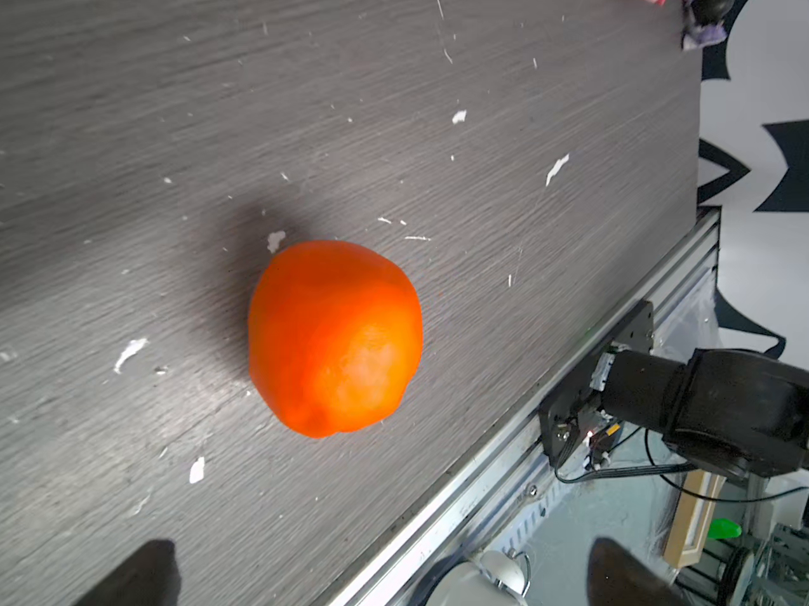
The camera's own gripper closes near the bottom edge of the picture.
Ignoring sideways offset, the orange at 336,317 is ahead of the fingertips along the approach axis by 70 millimeters.
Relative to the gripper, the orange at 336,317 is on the left.
